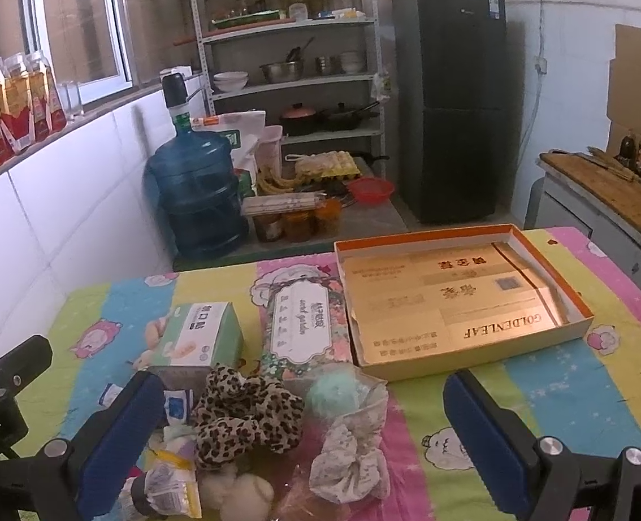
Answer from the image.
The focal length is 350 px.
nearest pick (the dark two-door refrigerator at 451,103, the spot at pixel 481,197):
dark two-door refrigerator at 451,103
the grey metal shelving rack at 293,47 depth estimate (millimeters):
1924
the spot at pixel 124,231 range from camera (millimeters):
792
